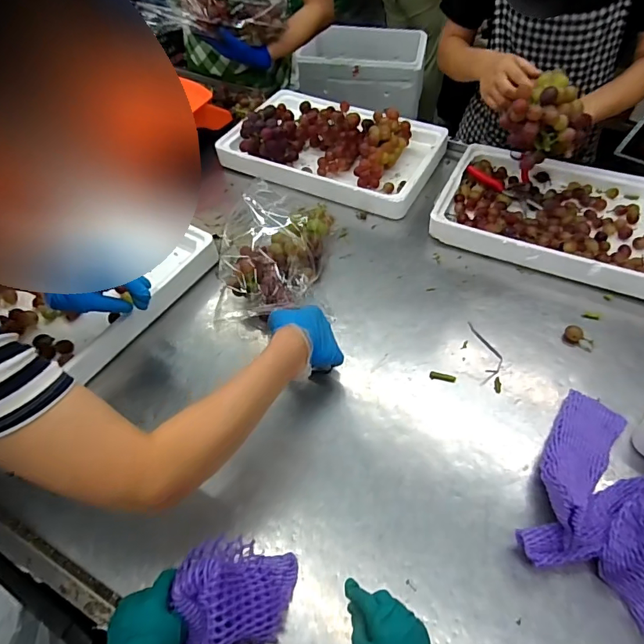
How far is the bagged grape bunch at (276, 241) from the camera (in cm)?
79.4
